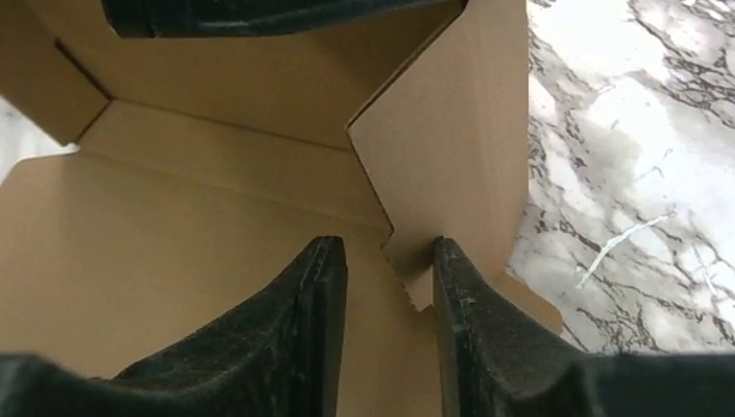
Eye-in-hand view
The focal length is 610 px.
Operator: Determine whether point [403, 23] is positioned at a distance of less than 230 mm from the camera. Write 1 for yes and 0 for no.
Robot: 1
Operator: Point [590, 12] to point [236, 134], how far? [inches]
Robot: My estimate is 6.2 in.
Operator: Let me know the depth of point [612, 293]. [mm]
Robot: I'd estimate 198 mm.
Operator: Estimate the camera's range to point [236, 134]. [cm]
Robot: It's roughly 26.2 cm from the lens.
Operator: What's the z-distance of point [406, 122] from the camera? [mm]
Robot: Roughly 115 mm.
